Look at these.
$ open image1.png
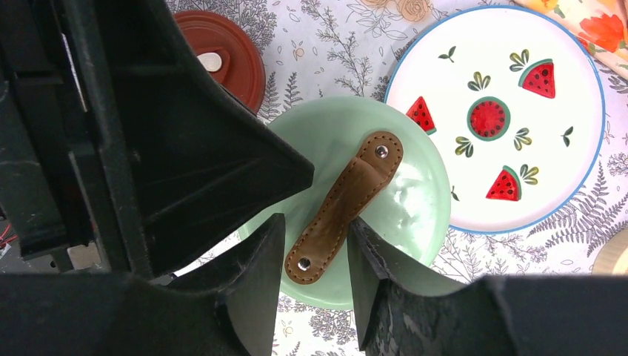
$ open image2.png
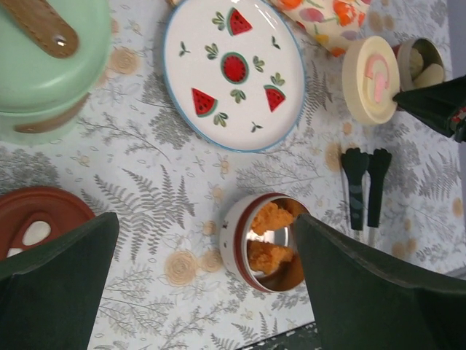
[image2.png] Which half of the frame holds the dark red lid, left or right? left
